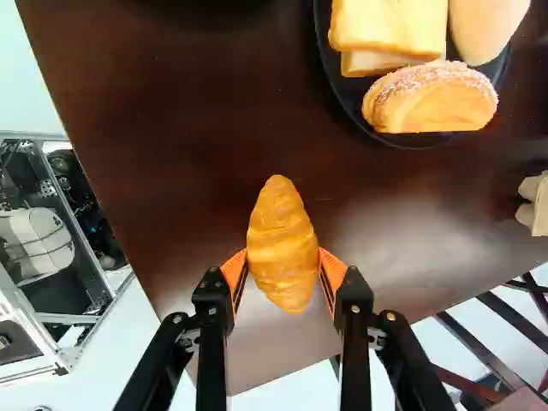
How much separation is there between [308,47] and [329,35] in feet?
0.089

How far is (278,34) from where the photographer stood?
185 millimetres

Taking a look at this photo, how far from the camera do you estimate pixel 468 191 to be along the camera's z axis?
0.294 metres

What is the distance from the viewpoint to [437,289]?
337mm

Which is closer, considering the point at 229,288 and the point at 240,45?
the point at 229,288

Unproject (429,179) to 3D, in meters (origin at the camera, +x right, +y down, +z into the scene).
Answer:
(0.197, -0.048, 0.272)

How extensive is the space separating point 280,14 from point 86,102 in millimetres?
184

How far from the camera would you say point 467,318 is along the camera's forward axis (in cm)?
166.6

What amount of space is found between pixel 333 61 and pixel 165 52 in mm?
149

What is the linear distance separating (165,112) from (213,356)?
195 mm

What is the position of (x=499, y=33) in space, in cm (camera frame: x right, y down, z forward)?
(20.9, -17.5, 18.1)

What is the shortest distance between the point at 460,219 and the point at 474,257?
89mm

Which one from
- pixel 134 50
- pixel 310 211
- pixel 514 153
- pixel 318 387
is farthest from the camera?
pixel 318 387

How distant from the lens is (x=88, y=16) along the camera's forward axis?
0.151 m

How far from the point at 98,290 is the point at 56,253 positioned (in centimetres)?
20.6

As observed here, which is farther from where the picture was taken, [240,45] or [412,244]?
[412,244]

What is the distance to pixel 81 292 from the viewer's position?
607mm

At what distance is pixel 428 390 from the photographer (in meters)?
0.082

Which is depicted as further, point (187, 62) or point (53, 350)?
point (53, 350)

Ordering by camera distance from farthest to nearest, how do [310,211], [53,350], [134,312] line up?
[134,312] > [53,350] > [310,211]

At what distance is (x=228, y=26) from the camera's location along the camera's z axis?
0.174 m

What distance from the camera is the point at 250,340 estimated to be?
0.908 feet

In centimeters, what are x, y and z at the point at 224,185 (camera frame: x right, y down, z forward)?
(-5.9, -3.1, 21.2)
